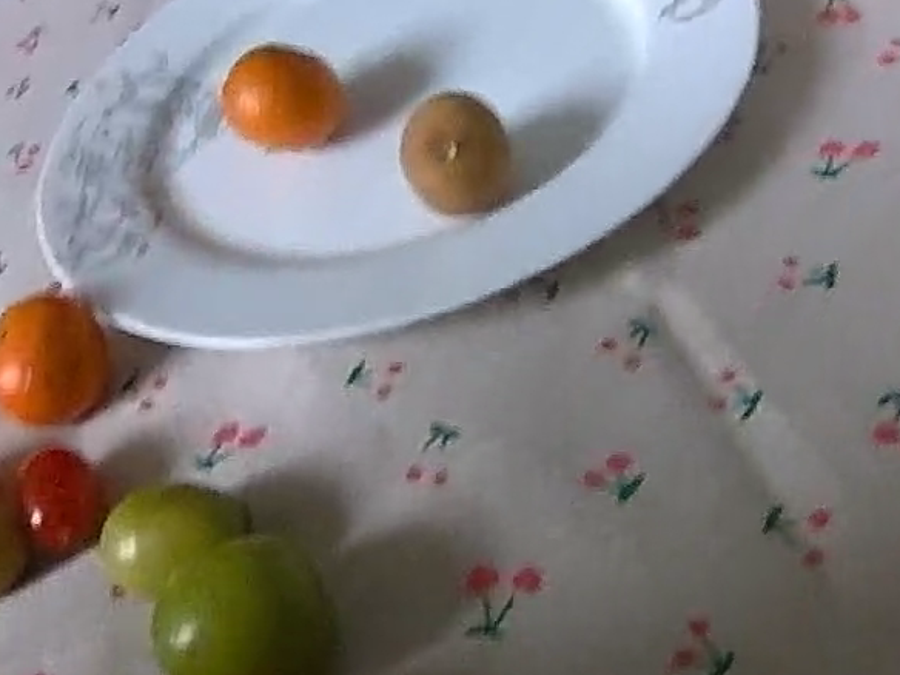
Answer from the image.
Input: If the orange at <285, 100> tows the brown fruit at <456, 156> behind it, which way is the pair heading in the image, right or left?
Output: left
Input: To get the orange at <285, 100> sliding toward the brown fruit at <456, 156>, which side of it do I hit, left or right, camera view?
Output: left
